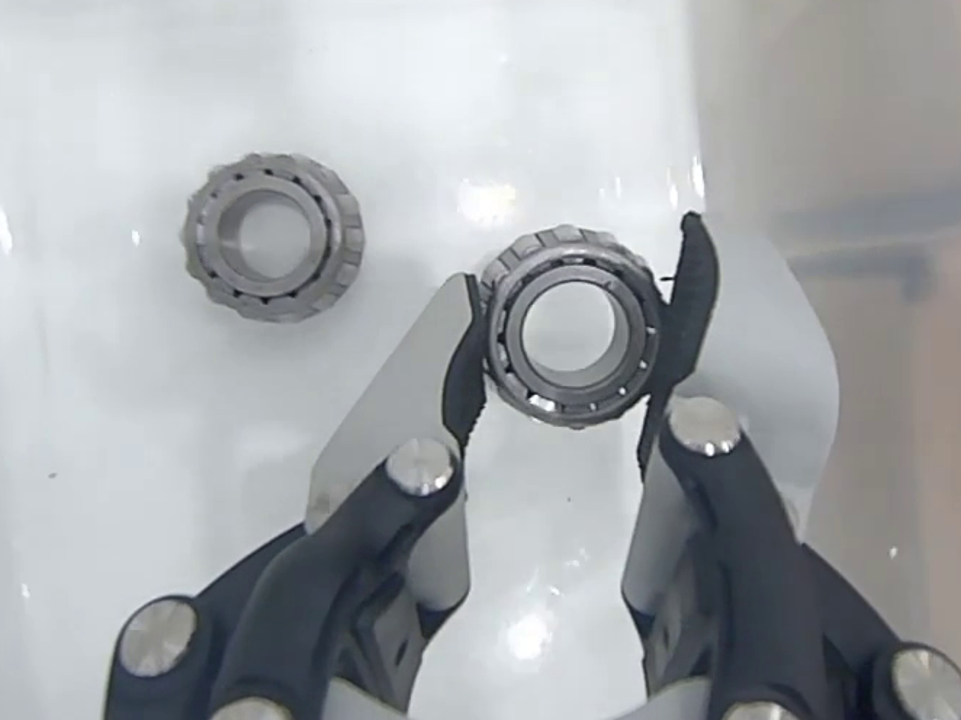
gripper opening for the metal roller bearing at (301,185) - 37 mm
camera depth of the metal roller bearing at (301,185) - 148 mm
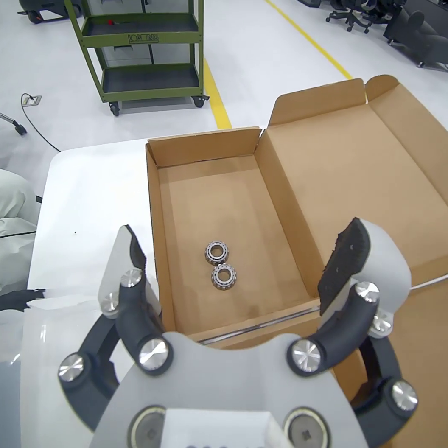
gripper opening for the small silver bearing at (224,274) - 36 mm
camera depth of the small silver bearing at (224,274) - 308 mm
